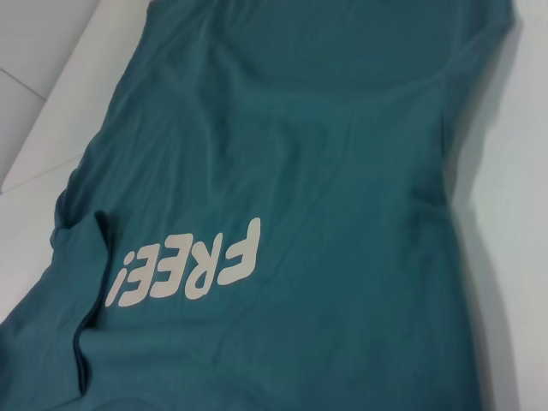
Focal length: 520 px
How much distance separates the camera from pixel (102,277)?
46.1 centimeters
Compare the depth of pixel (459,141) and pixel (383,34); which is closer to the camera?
pixel (459,141)
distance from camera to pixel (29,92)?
97.0 centimeters
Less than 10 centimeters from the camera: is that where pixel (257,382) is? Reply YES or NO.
NO
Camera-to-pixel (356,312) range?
26.8 centimeters
